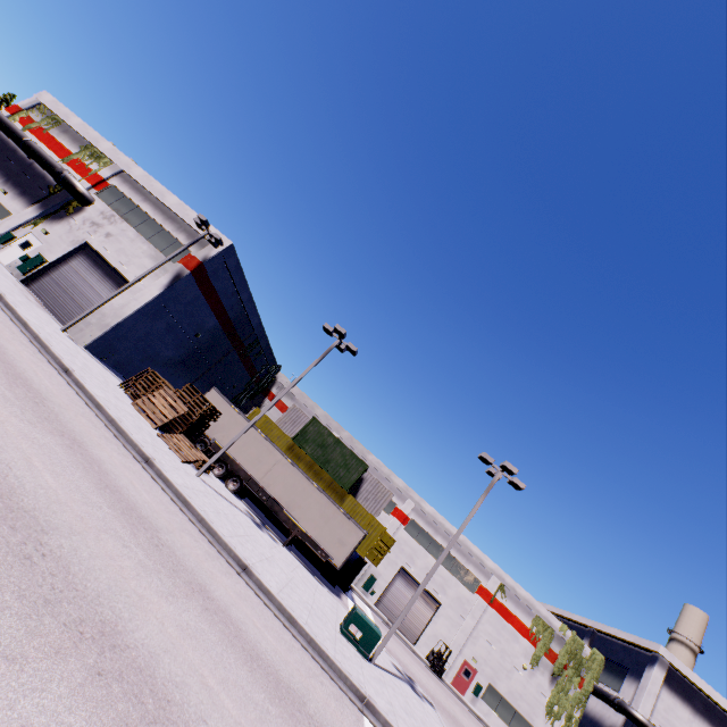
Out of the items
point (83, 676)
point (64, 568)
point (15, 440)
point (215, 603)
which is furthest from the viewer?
point (215, 603)

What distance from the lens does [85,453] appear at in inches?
362

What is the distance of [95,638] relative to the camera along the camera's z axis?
4562 mm

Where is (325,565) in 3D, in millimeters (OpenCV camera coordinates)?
(-2745, 14543, 26219)

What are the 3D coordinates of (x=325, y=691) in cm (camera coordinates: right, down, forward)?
(-95, 822, 912)

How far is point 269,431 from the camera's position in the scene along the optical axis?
31.0 metres

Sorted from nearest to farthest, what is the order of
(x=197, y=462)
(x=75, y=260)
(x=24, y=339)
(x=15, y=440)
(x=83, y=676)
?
(x=83, y=676) → (x=15, y=440) → (x=24, y=339) → (x=197, y=462) → (x=75, y=260)

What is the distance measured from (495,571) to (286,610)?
109ft

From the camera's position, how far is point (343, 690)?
10078mm

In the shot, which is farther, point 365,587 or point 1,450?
point 365,587

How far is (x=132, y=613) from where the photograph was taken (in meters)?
5.53

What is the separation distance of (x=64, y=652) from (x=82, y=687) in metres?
0.44

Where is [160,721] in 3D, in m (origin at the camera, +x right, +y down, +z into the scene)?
(-2.41, 4.26, 4.32)

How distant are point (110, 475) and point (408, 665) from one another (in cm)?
2432

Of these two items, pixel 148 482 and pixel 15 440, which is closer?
pixel 15 440

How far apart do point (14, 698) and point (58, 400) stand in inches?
388

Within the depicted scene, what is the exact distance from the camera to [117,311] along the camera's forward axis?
71.9 ft

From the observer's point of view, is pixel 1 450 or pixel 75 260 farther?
pixel 75 260

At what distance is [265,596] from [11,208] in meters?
30.9

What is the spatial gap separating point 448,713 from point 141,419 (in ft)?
77.4

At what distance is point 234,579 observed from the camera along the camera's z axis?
410 inches

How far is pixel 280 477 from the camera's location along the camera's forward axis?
25.0 metres

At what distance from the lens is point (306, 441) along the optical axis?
30.6m
